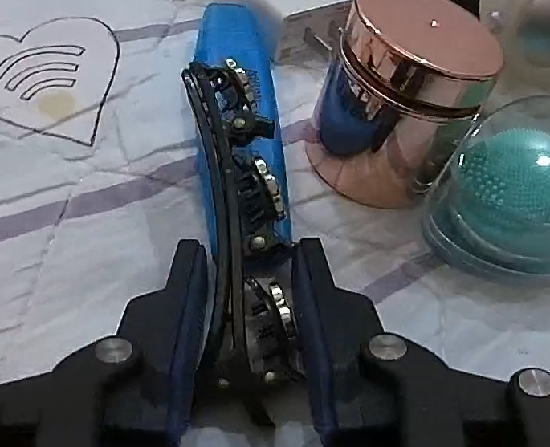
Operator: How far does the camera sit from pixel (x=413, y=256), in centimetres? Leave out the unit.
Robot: 13.5
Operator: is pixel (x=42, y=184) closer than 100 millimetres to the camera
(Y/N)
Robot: N.
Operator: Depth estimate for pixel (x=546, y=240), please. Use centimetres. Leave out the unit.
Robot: 12.4
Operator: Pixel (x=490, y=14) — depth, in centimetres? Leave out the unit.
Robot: 14.5
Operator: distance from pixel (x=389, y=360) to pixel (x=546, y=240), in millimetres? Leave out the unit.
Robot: 73
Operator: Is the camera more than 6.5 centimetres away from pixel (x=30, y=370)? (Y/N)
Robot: Y.
